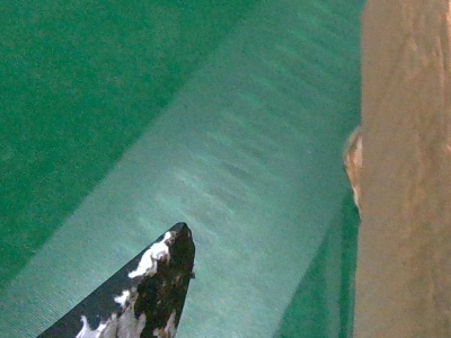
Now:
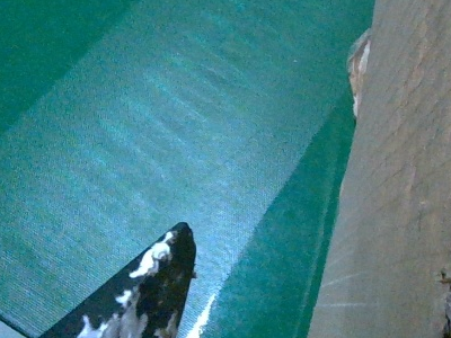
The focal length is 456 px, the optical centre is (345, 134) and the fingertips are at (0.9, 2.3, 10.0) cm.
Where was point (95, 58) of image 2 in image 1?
[131, 161]
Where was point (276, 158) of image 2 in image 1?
[299, 242]
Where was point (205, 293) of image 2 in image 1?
out of view
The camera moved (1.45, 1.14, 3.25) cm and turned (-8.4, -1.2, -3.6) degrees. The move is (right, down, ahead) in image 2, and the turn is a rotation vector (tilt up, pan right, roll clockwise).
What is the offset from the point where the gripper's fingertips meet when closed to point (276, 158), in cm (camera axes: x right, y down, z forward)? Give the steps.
In image 1: (299, 242)
Lens distortion: small
Without the rotation = (299, 242) rotated by (8.4, 1.2, 3.6) degrees = (305, 170)
Shift in x = 305 - 276 = 29 px
Pixels from centre = 305 - 345 = -40 px
Depth = (focal length * move right - pixels from centre * move ahead) / shift = (456 * 1.45 - (-40) * 3.25) / 29 = (661.2 - (-130)) / 29 = 791.2 / 29 = 27.3 cm
Right of the camera = (x - centre x) * depth / focal length = (276 - 345) * 27.3 / 456 = -4.1 cm
Down from the camera = (y - centre y) * depth / focal length = (158 - 134) * 27.3 / 456 = 1.4 cm
Offset = (right, down, depth) - fingertips = (-4.1, 1.4, 27.3) - (0.9, 2.3, 10.0) = (-5.0, -0.9, 17.3) cm
Between the fingers? no
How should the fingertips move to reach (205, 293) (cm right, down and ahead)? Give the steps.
In image 1: out of view, so can't triangulate
Depth by eye: about 24.2 cm
Right of the camera = (x - centre x) * depth / focal length = (205 - 345) * 24.2 / 456 = -7.4 cm
Down from the camera = (y - centre y) * depth / focal length = (293 - 134) * 24.2 / 456 = 8.4 cm
Offset = (right, down, depth) - fingertips = (-7.4, 8.4, 24.2) - (0.9, 2.3, 10.0) = (-8.3, 6.1, 14.2) cm
Between the fingers? no
